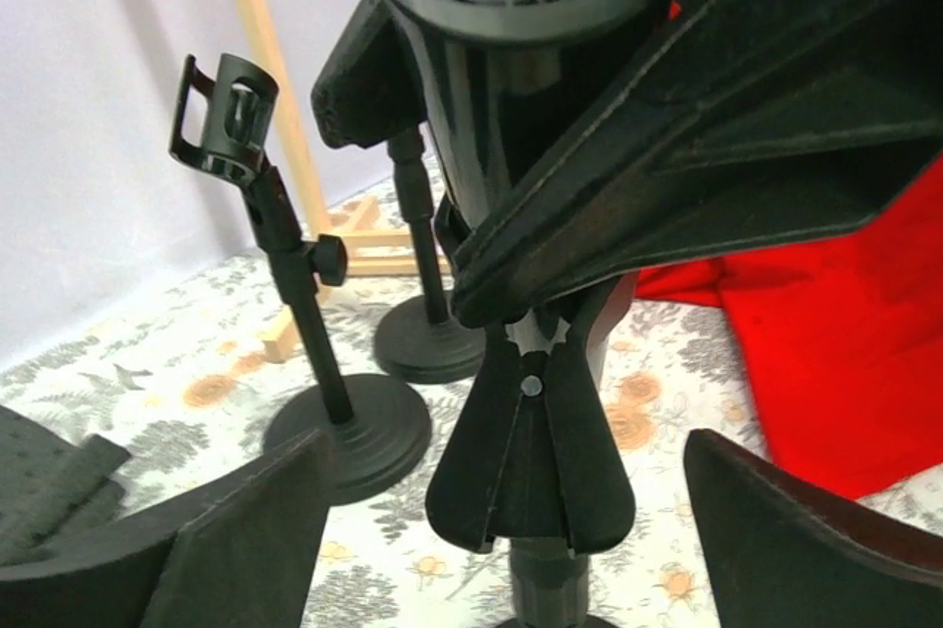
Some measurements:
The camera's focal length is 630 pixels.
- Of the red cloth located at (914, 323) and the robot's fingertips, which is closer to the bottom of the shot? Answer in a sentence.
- The robot's fingertips are closer to the bottom edge than the red cloth located at (914, 323).
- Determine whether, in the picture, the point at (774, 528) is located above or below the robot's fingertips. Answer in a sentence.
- In the picture, the point at (774, 528) is below the robot's fingertips.
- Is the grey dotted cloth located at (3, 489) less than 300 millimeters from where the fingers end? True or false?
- false
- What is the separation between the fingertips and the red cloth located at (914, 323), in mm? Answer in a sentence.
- The gap is 406 millimeters.
